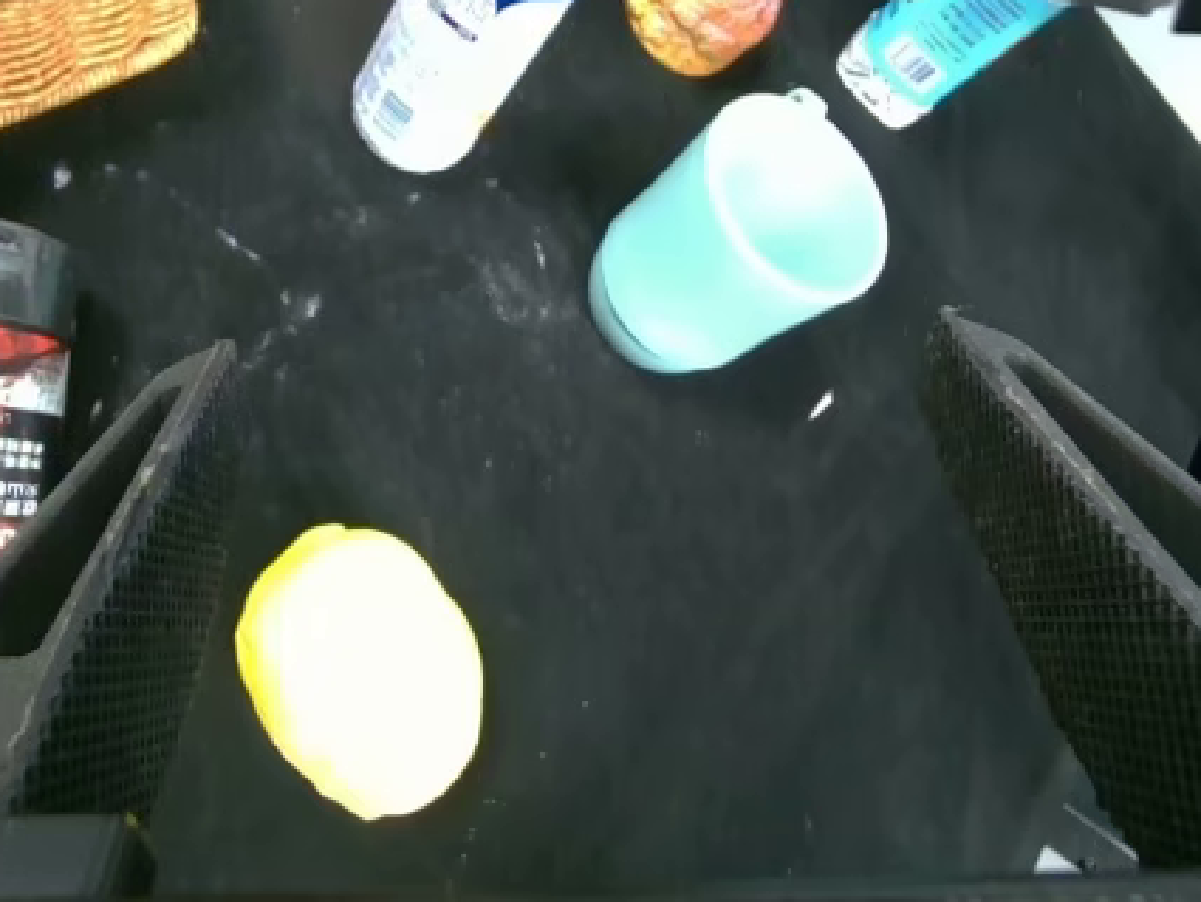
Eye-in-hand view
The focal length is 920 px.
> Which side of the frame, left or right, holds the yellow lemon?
left
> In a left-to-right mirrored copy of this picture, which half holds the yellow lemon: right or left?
right
